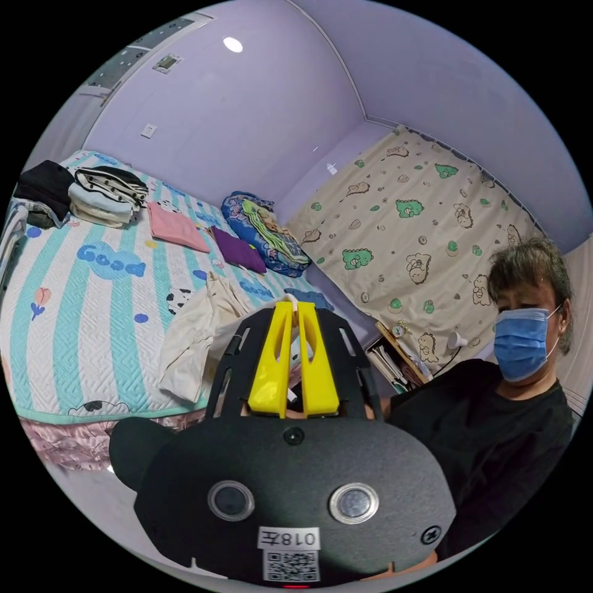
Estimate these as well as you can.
### I need to know if the white pants at 196,336 is closer than 0.4 metres to the camera.
No

### distance from camera to point 278,235, in m? Digits only.
1.87

### Along the viewing direction, how far away is the patterned curtain at 420,235, in m? Digits only.
1.48

### What's the camera depth reading for the rolled quilt at 265,235, in m? Digits only.
1.73

### Point 385,361 is how far from the camera, in m? Digits only.
1.26

### What's the distance from my viewpoint to point 404,242, in m? Digits only.
1.57

